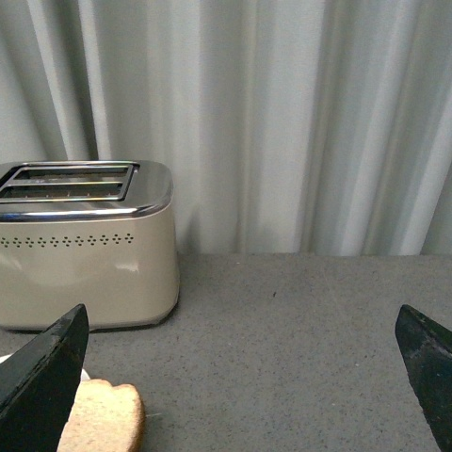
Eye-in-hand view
**Question:** If this image were projected onto a see-through screen, is the toaster on the left or right for viewers behind the screen?
**Answer:** right

**Question:** Does dragging the toaster leftward take it away from the middle of the image?
**Answer:** yes

